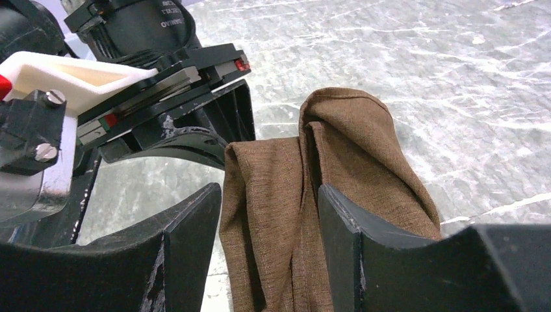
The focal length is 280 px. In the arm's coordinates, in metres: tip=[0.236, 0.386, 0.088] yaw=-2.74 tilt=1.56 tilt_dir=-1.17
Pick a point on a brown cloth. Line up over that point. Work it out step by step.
Brown cloth: pixel (343, 153)
Where the gripper would land: (280, 213)
Error right in the picture ≈ 0.044 m
Error up in the picture ≈ 0.047 m
Picture right, in the arm's axes = (cos(yaw), sin(yaw)) = (cos(-2.74), sin(-2.74)) = (-0.920, -0.391)
Picture up, in the arm's axes = (-sin(yaw), cos(yaw)) = (0.391, -0.920)
Move = error right × picture right + error up × picture up = 0.044 × (-0.920, -0.391) + 0.047 × (0.391, -0.920) = (-0.022, -0.060) m
Target = tip + move = (0.236, 0.386) + (-0.022, -0.060) = (0.214, 0.326) m
Distance to move = √((-0.022)² + (-0.060)²) = 0.064 m
Lined up before moving (within 0.02 m)? 0.064 ≥ 0.02, so no
